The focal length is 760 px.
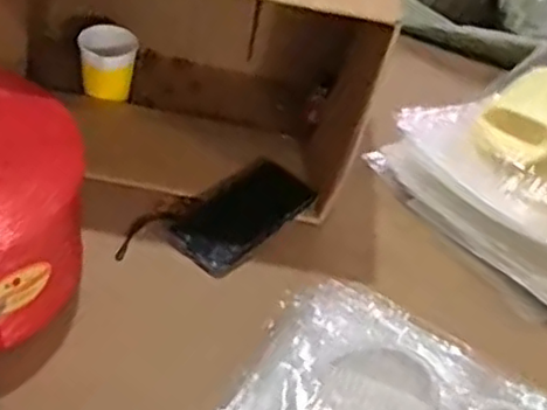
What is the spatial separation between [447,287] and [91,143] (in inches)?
16.57

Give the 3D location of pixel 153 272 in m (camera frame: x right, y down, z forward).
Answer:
(-0.122, 0.069, 0.767)

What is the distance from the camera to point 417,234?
0.87 meters

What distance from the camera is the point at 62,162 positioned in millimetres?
656

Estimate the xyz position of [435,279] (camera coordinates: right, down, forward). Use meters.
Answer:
(0.169, 0.081, 0.827)

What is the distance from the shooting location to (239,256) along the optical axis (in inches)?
31.12

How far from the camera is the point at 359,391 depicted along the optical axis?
580 millimetres

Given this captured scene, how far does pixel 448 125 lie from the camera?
0.94 m

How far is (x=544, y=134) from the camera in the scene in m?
0.93

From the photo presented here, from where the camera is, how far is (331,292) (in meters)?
0.74

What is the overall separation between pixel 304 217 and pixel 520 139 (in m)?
0.28

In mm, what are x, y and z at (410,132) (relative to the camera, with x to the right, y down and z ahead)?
(158, -83, 929)

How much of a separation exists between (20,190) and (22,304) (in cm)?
9.6

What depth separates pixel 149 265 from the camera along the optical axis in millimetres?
770

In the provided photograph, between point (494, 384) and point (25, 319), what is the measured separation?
429 mm

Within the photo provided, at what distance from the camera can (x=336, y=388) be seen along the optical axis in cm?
57.7
